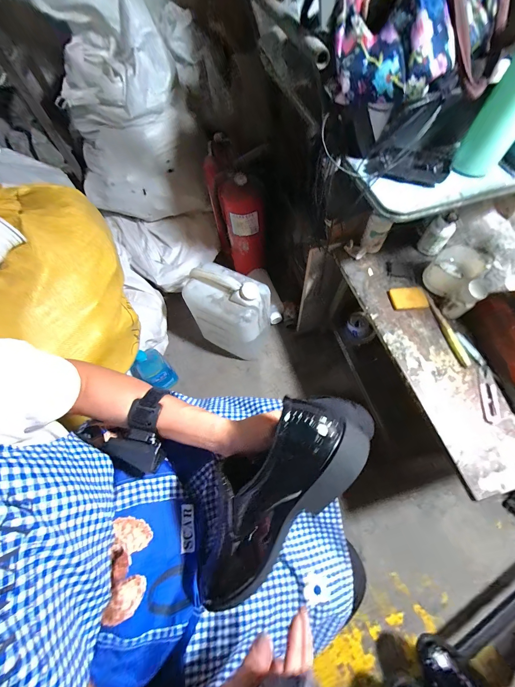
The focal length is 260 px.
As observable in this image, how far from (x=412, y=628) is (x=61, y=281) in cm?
111.1

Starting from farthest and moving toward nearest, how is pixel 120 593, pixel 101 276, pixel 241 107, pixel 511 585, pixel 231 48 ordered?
1. pixel 241 107
2. pixel 231 48
3. pixel 511 585
4. pixel 101 276
5. pixel 120 593

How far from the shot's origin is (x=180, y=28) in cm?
85.7

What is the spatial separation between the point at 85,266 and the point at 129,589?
54.6cm

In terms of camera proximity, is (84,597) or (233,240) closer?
(84,597)

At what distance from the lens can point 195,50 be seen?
86.1 cm

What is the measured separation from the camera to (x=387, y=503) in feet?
2.437

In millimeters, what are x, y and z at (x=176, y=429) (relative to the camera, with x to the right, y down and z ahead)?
(-103, 110, 335)

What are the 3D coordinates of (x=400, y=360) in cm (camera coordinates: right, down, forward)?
(27.9, 3.4, 51.5)

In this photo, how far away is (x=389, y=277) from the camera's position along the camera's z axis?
0.594 metres

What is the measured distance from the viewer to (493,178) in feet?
1.460

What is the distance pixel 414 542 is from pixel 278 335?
71.0cm

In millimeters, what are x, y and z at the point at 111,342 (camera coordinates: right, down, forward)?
(-317, -2, 575)

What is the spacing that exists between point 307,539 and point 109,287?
2.018 ft

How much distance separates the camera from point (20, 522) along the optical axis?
18.1 centimetres

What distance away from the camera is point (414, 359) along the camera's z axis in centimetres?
51.2

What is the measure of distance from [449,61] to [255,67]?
70.2cm

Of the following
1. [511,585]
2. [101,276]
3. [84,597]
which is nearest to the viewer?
[84,597]

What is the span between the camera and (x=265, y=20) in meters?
0.549

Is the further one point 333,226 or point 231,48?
point 231,48

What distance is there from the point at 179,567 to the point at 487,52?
0.811 meters

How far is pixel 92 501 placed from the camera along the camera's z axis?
0.252 meters

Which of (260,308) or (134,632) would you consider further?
(260,308)
